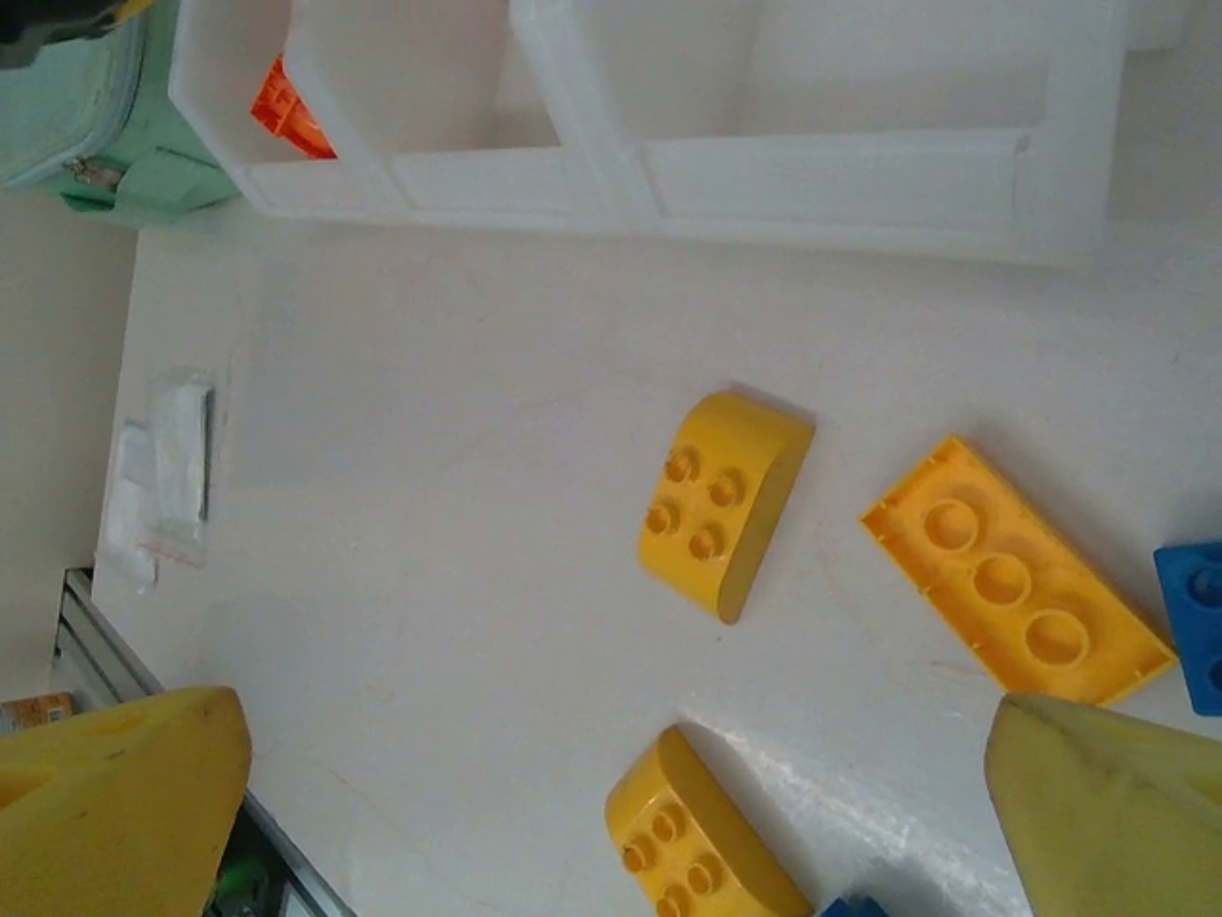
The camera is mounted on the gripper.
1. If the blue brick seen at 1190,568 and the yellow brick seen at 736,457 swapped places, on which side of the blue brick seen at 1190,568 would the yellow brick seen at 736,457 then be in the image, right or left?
right
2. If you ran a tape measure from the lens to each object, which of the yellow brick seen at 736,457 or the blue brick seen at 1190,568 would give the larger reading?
the yellow brick
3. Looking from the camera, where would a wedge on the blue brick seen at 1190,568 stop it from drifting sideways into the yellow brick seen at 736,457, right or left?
left
